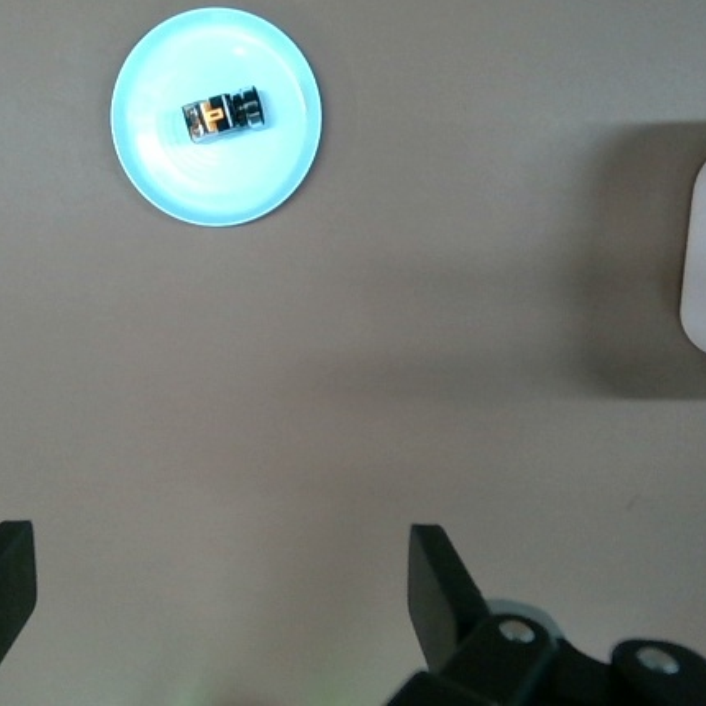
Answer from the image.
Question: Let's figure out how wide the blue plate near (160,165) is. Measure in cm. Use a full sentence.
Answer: The blue plate near (160,165) is roughly 18.5 cm across.

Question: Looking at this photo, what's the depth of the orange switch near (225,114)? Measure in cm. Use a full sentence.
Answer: The orange switch near (225,114) lies at roughly 53.8 cm from the camera.

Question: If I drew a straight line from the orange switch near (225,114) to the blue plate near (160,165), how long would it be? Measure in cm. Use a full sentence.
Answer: The actual distance between the orange switch near (225,114) and the blue plate near (160,165) is close to 8.0 cm.

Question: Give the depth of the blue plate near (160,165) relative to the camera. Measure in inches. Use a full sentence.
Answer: From where the picture was taken, the blue plate near (160,165) is about 22.7 in away.

